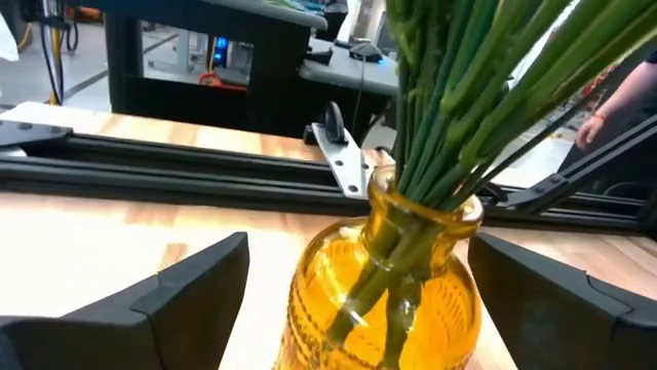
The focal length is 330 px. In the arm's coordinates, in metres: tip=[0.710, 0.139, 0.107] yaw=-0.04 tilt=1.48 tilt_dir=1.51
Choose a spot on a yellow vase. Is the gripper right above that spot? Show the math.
Yellow vase: at (385, 299)
Spot straight below the gripper: below the image
Error right in the image ≈ 0.003 m
Error up in the image ≈ -0.027 m (as if seen from straight overhead; perspective puts the point's pixel above the landing spot)
Image right, in the arm's axes = (cos(yaw), sin(yaw)) = (cos(-0.04), sin(-0.04)) = (0.999, -0.040)
Image up, in the arm's axes = (-sin(yaw), cos(yaw)) = (0.040, 0.999)
Move = error right · image right + error up · image up = 0.003 · (0.999, -0.040) + (-0.027) · (0.040, 0.999) = (0.002, -0.027) m
Goal = tip + move = (0.710, 0.139) + (0.002, -0.027) = (0.712, 0.112) m
Length of the move = √(0.002² + (-0.027)²) = 0.027 m
Lined up (within 0.02 m)? 0.027 ≥ 0.02, so no
